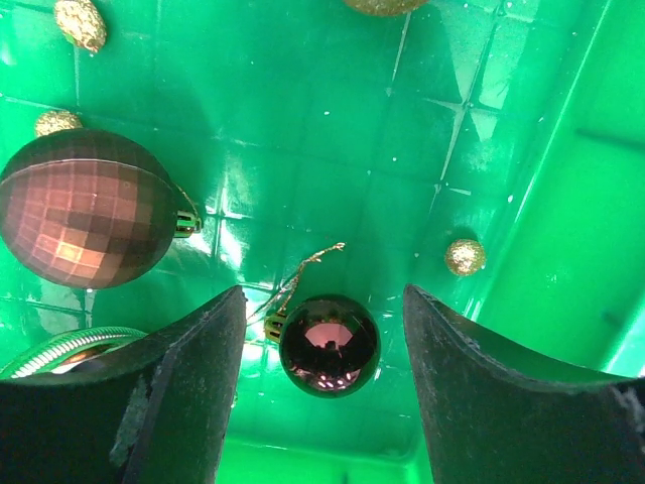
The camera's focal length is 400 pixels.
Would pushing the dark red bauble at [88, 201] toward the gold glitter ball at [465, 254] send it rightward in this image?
Yes
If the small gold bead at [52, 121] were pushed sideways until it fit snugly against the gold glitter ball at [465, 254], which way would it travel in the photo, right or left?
Right
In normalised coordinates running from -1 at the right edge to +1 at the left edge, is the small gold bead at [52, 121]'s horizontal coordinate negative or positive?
Positive
